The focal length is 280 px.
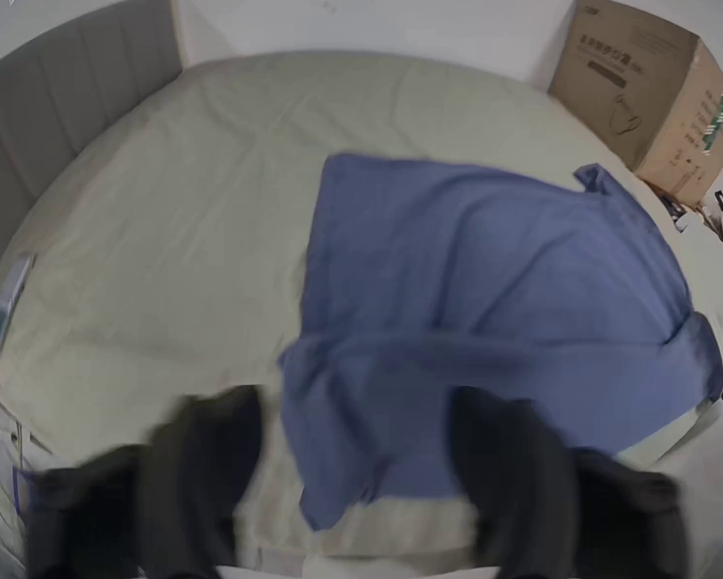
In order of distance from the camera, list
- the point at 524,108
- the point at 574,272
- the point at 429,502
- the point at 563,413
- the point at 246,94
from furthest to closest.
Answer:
the point at 524,108
the point at 246,94
the point at 574,272
the point at 563,413
the point at 429,502

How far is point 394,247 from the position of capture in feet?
0.877

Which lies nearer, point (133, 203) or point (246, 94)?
point (133, 203)

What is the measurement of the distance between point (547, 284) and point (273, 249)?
288 mm

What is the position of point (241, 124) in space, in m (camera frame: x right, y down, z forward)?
(-0.210, -0.282, 0.396)

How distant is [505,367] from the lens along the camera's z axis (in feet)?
0.695

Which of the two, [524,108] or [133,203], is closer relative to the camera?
[133,203]

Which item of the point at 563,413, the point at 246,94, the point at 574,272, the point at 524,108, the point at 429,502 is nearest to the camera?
the point at 429,502

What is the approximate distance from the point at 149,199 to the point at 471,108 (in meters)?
0.639

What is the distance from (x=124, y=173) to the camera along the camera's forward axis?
328 mm

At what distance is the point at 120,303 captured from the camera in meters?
0.215

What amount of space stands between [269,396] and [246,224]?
179mm

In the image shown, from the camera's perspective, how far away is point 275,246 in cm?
26.3

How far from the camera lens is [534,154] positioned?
41.7 centimetres

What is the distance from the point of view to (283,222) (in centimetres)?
28.0

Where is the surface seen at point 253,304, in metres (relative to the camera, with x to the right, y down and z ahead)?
(-0.093, 0.014, 0.230)

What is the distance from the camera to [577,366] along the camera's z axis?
0.688ft

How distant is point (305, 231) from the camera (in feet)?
0.904

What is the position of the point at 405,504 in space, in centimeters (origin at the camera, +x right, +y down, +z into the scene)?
(3.1, 15.3, 16.0)

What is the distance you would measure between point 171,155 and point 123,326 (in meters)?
0.303

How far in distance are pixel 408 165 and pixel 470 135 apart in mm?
191

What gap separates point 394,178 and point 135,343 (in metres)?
0.336

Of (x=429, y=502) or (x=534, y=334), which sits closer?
(x=429, y=502)
